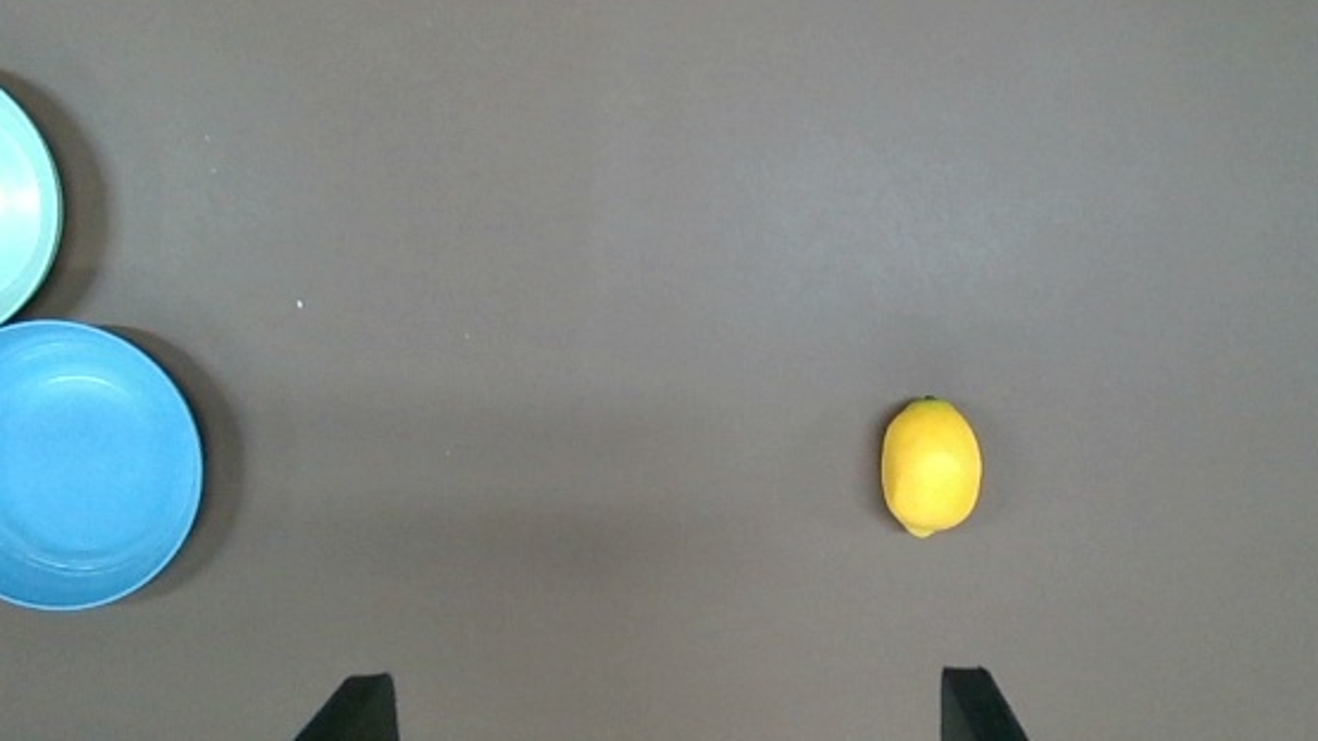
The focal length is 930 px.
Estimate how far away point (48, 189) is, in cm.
60.5
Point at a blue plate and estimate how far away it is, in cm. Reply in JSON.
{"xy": [82, 441], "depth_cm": 62.7}
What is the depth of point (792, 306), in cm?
63.5
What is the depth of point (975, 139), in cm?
62.8
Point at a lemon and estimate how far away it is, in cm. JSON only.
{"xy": [933, 465], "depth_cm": 59.2}
